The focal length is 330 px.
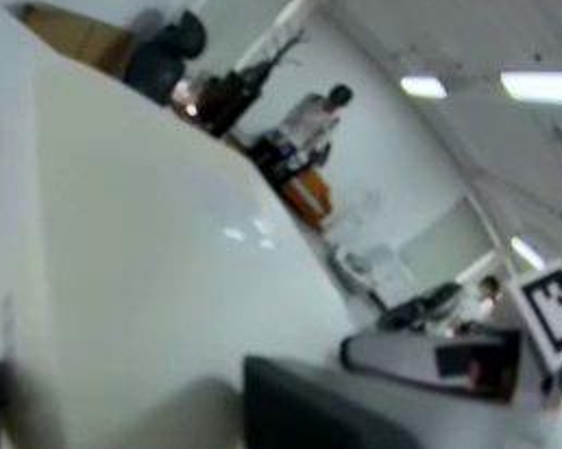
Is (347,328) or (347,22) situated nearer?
(347,328)

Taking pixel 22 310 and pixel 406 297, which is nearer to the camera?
pixel 22 310

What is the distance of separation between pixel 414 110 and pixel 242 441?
5.977m

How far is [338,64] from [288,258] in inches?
214.12

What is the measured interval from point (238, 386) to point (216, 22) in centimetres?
274.7

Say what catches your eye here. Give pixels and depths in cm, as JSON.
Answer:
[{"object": "folder", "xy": [127, 365], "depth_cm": 7.4}]

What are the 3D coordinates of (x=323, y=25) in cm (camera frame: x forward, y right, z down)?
(475.8, 83.2, -291.8)

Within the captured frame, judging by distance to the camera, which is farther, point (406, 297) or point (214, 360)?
point (406, 297)

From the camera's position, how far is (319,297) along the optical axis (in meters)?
0.186

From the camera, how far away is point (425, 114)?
537.3cm

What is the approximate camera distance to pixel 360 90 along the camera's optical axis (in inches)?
202.78

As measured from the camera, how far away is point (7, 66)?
0.707 ft

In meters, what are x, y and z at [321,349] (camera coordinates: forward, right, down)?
(0.189, 0.025, 0.068)

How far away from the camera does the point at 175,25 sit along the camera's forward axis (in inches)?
41.66

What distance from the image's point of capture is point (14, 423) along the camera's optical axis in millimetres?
56

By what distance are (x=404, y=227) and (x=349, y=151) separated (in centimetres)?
164.0

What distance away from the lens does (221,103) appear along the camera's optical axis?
3033 millimetres

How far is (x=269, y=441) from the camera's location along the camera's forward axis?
8.3 cm
